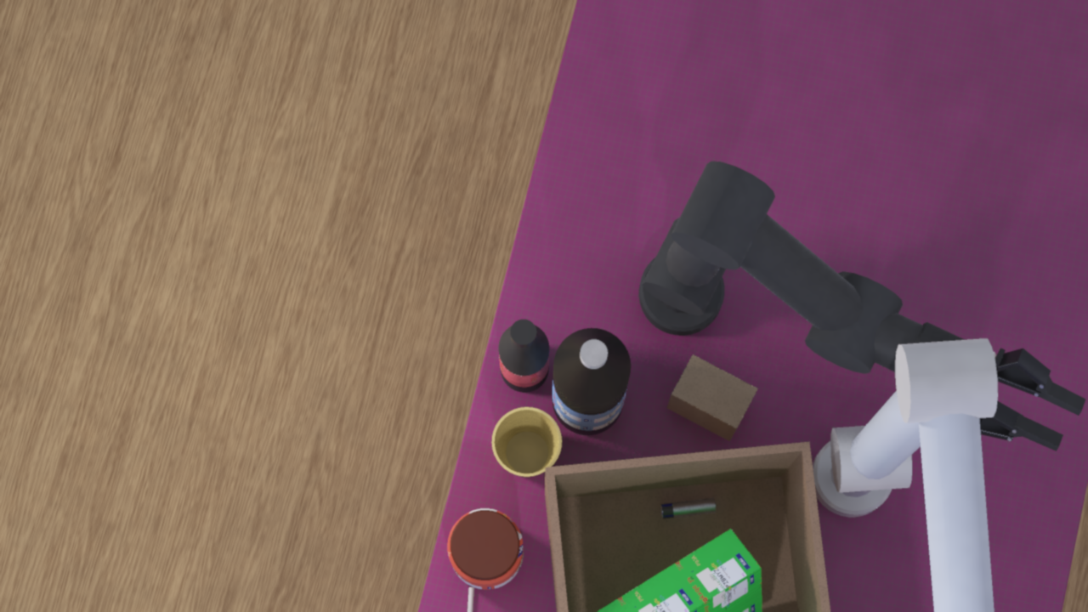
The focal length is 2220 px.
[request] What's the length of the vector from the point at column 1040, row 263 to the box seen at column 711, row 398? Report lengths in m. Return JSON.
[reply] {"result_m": 0.47}
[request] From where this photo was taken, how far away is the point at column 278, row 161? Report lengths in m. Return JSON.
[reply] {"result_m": 3.60}
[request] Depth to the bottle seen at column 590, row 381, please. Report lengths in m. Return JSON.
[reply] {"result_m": 2.48}
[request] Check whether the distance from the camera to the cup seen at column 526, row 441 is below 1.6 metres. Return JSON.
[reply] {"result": false}
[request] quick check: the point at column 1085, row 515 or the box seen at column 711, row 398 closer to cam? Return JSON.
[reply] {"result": "box seen at column 711, row 398"}
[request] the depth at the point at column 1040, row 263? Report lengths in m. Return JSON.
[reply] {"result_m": 2.78}
